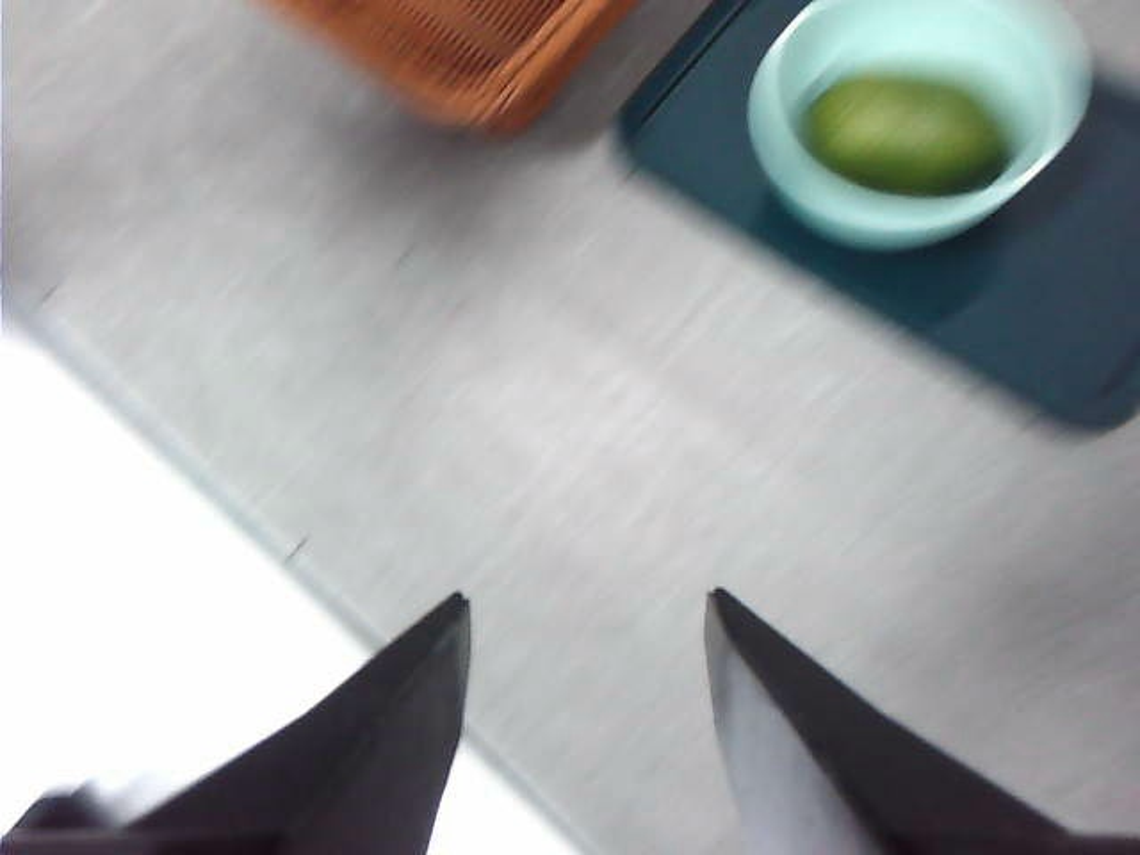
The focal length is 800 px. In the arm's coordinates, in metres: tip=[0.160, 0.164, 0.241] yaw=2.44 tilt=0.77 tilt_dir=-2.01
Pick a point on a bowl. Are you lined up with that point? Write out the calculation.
Bowl: at (859, 218)
Going straight down, the gripper lands at: (714, 688)
Gap right in the picture ≈ 0.070 m
Gap up in the picture ≈ 0.179 m
Picture right, in the arm's axes = (cos(yaw), sin(yaw)) = (cos(2.44), sin(2.44)) = (-0.764, 0.645)
Picture up, in the arm's axes = (-sin(yaw), cos(yaw)) = (-0.645, -0.764)
Move = gap right · picture right + gap up · picture up = 0.070 · (-0.764, 0.645) + 0.179 · (-0.645, -0.764) = (-0.169, -0.092) m
Goal = tip + move = (0.160, 0.164) + (-0.169, -0.092) = (-0.009, 0.072) m
Distance to move = √((-0.169)² + (-0.092)²) = 0.192 m
Lined up (within 0.02 m)? 0.192 ≥ 0.02, so no
